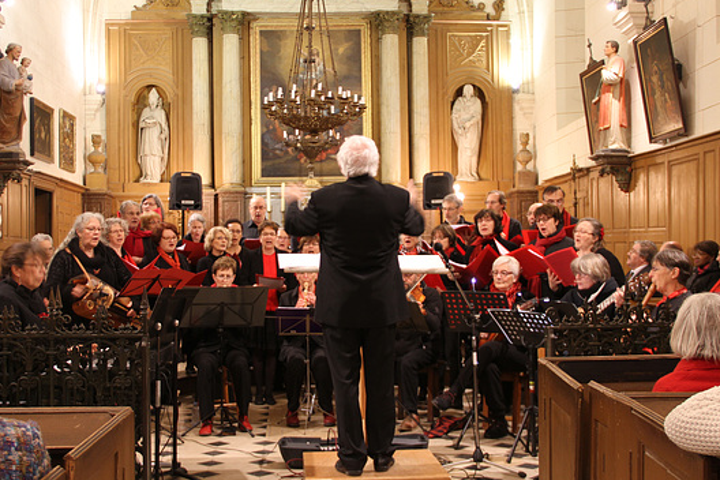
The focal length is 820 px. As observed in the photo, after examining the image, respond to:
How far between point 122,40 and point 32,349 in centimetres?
1212

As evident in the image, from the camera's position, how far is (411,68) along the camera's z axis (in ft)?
49.3

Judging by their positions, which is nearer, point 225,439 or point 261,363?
point 225,439

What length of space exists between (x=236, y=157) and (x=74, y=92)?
3011 millimetres

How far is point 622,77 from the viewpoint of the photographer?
33.5ft

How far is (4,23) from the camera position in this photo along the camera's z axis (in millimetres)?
10405

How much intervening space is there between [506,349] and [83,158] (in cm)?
1078

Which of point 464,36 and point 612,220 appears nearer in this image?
point 612,220

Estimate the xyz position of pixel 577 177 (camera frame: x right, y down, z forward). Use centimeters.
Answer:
(332, -95, 1255)

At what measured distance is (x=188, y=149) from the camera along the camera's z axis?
49.4 ft

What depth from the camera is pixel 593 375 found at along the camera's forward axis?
3.45 m

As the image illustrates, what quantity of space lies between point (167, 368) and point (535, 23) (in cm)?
1122

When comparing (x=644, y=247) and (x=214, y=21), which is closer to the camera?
(x=644, y=247)

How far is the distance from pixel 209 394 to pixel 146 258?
1807 mm

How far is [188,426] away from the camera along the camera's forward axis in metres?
6.35

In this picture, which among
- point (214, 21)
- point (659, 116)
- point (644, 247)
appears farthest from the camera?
point (214, 21)

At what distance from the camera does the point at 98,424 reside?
8.86ft

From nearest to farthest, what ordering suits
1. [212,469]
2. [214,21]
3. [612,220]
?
1. [212,469]
2. [612,220]
3. [214,21]

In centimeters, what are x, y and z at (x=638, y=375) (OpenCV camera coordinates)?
(116, 57, 345)

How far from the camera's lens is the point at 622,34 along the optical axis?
423 inches

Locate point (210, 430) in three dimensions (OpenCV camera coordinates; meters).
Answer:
(-1.10, 1.41, 6.07)

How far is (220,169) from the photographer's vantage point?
48.4ft

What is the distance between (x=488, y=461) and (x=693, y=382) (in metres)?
2.65
